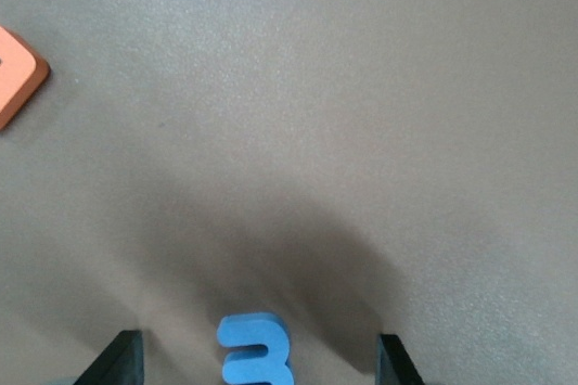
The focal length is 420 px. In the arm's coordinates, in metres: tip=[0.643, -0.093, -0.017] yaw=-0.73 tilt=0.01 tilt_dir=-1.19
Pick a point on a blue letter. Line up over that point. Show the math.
Blue letter: pixel (258, 369)
Spot straight below the gripper: (260, 355)
Gap right in the picture ≈ 0.001 m
Gap up in the picture ≈ 0.003 m
Picture right, in the arm's axes = (cos(yaw), sin(yaw)) = (cos(-0.73), sin(-0.73)) = (0.745, -0.667)
Picture up, in the arm's axes = (-sin(yaw), cos(yaw)) = (0.667, 0.745)
Move = gap right × picture right + gap up × picture up = 0.001 × (0.745, -0.667) + 0.003 × (0.667, 0.745) = (0.003, 0.002) m
Target = tip + move = (0.643, -0.093) + (0.003, 0.002) = (0.646, -0.091) m
Length of the move = √(0.003² + 0.002²) = 0.004 m
Lined up already (within 0.02 m)? 0.004 < 0.02, so yes
